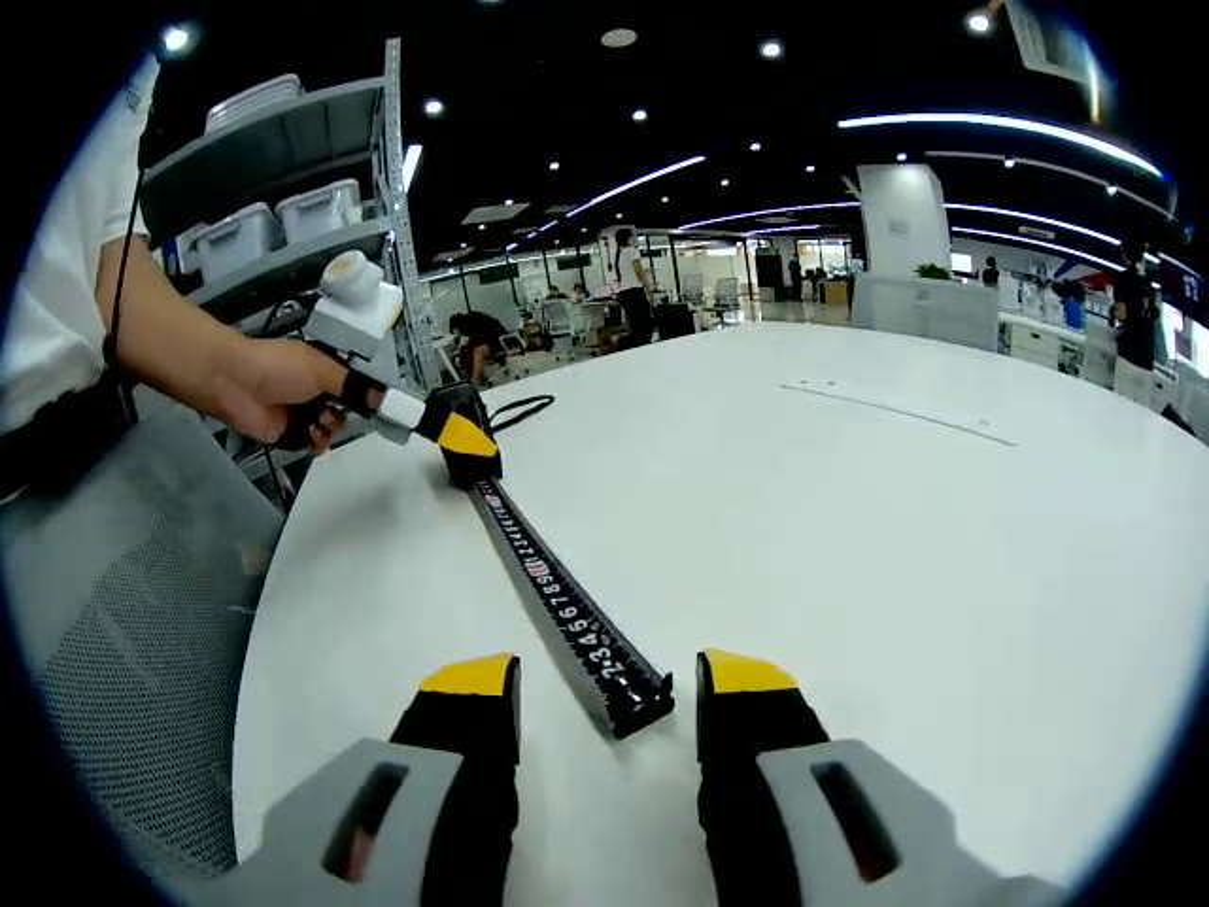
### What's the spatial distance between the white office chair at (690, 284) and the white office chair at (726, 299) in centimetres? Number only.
58.7

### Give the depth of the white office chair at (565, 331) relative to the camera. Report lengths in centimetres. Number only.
501.5

